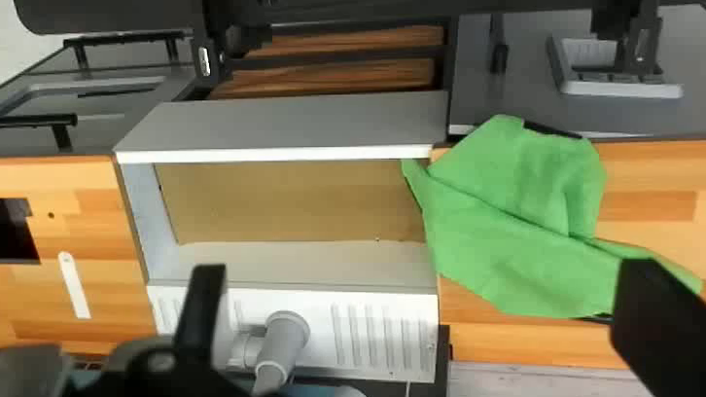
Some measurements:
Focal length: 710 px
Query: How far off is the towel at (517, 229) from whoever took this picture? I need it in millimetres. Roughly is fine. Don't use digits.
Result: six hundred seventy millimetres
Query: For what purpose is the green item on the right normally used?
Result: It is a cloth that is normally used for wiping or drying surfaces.
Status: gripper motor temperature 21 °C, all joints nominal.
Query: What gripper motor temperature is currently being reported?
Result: The reported gripper motor temperature is 21 °C.
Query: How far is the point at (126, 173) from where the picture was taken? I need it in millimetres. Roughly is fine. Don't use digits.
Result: seven hundred sixty-four millimetres
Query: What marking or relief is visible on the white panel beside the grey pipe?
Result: A row of parallel vertical slots or ridges
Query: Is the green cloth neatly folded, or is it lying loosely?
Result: The green cloth is lying loosely, with visible creases.
